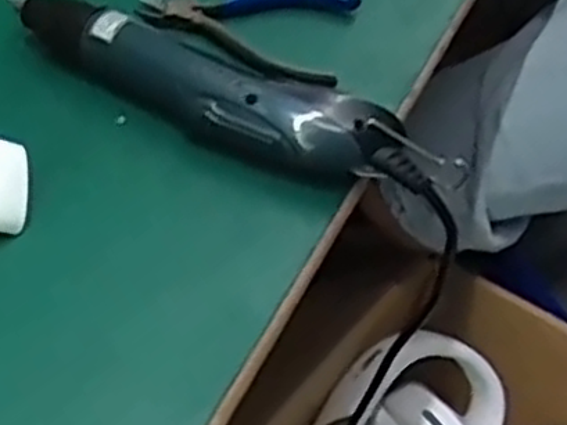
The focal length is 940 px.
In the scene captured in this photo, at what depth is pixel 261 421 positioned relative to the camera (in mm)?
954

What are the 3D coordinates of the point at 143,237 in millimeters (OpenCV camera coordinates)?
(-63, 11, 418)

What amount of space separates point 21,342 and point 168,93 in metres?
0.146

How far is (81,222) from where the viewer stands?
418 mm

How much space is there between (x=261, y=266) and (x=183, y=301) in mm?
38

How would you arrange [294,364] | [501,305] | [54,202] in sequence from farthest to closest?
[501,305] > [294,364] > [54,202]

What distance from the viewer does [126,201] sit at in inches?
16.79

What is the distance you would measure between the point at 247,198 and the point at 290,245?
0.107ft

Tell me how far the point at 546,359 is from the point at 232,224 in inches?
29.63

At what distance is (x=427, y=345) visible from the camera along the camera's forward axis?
42.56 inches

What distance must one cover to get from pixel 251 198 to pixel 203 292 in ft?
0.190

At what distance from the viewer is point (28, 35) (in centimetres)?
49.0

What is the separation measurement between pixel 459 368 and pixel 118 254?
74.9cm

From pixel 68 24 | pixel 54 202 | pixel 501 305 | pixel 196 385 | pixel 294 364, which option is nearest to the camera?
pixel 196 385

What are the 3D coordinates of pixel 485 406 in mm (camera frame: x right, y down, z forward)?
(228, 221, 1103)

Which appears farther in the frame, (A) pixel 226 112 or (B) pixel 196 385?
(A) pixel 226 112

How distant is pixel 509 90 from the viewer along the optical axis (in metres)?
0.904

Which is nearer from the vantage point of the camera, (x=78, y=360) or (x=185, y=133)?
(x=78, y=360)

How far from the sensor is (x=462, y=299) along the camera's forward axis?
1105 mm

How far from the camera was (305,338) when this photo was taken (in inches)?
38.55

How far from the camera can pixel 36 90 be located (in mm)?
466

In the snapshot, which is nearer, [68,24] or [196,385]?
[196,385]

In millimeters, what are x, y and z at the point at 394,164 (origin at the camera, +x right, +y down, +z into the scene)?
(51, -23, 446)
